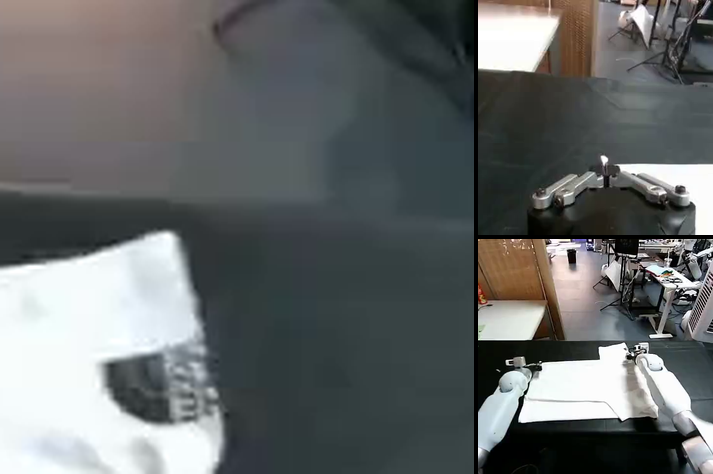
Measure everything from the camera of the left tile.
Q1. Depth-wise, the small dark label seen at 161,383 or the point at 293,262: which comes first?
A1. the small dark label seen at 161,383

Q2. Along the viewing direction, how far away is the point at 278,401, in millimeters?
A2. roughly 234mm

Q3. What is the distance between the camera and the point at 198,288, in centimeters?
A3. roughly 26.3cm

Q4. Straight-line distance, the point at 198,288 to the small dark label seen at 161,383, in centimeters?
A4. roughly 3.8cm

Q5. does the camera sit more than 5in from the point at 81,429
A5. yes

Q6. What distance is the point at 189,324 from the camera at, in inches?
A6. roughly 9.7in

